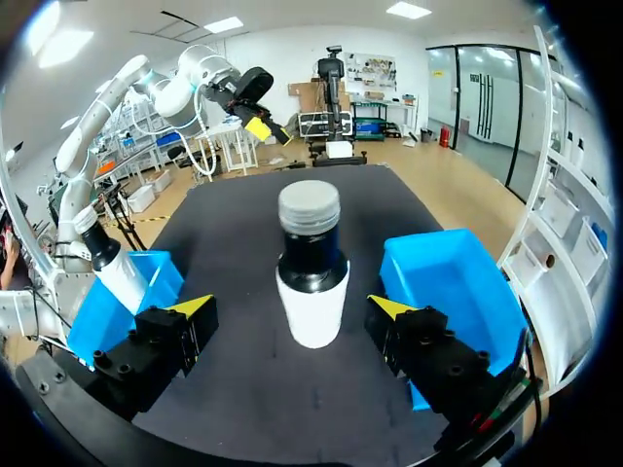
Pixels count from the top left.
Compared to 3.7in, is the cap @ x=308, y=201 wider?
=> No
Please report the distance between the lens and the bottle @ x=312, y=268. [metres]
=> 0.148m
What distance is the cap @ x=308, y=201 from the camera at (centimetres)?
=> 12.9cm
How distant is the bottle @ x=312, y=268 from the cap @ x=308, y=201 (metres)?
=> 0.050m
